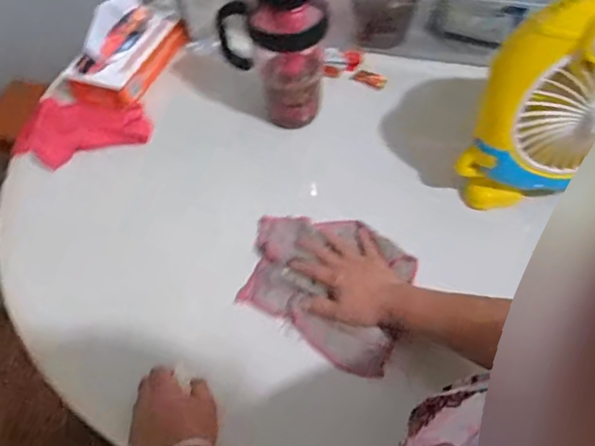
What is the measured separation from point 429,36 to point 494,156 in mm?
348

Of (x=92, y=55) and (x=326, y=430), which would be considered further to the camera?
(x=92, y=55)

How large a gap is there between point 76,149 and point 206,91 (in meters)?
0.221

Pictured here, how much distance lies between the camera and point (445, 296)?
58.5 centimetres

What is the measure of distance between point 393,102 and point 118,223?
46.1 cm

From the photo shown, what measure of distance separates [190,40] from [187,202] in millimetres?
302

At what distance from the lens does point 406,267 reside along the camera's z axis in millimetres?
675

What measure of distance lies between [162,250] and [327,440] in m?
0.368

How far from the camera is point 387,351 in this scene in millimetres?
618

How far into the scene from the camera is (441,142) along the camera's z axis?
0.766 m

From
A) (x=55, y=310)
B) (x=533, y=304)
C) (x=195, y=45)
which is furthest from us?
(x=195, y=45)

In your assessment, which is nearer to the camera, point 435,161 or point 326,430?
point 326,430

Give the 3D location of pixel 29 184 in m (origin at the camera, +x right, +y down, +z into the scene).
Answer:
(-0.395, -0.057, 0.801)

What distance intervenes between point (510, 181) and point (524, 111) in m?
0.114

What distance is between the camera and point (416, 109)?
0.813 m

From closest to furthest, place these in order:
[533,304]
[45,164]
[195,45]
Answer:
[533,304] → [45,164] → [195,45]

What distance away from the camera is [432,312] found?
0.580 meters

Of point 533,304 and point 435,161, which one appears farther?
point 435,161

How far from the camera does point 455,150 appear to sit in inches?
29.63

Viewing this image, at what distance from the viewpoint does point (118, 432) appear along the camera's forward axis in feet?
1.924

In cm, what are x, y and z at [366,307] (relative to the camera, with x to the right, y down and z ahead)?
(7.9, 9.7, 62.3)

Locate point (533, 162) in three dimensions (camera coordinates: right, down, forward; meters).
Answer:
(0.286, -0.074, 0.658)

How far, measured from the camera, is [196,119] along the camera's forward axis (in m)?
0.839
